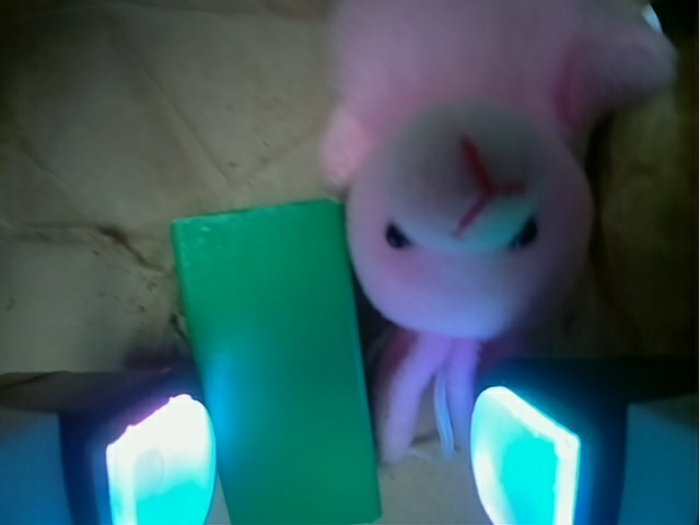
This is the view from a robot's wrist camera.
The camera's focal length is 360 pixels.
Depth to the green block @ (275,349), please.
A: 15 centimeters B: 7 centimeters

B

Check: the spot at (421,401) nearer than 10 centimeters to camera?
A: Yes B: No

A

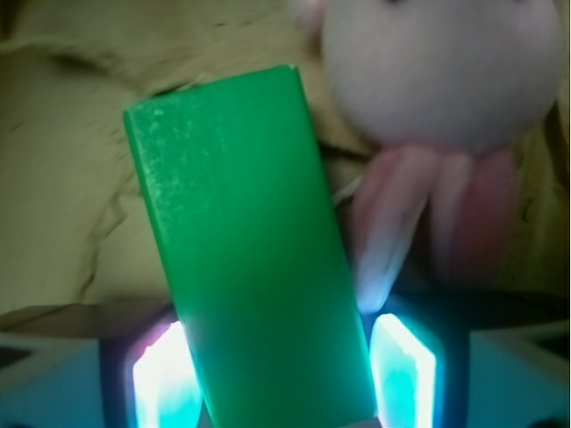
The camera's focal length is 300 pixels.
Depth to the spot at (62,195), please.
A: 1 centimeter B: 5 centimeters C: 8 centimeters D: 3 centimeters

C

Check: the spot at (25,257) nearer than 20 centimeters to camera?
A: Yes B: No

A

